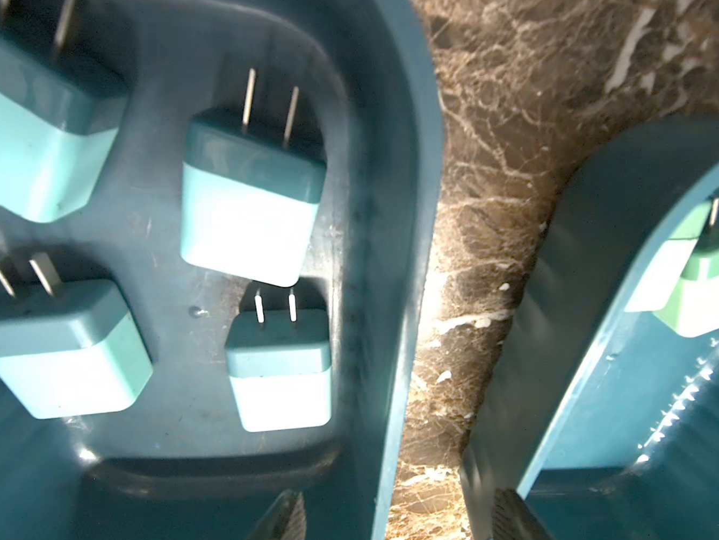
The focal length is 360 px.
**Question:** What is the vertical displacement of the light blue plug seen at x=9, y=118 from the gripper axis in the tool frame? Reply in plain English.
**Answer:** In the gripper frame, the vertical correction needed to align with the light blue plug seen at x=9, y=118 is 8.6 cm up.

**Question:** Tell me if the light blue plug seen at x=9, y=118 is further right than the fingers. Reply YES or NO.
**Answer:** NO.

**Question:** Does the TCP fall short of the light blue plug seen at x=9, y=118 after 9.6 cm along its heading? Reply YES or NO.
**Answer:** NO.

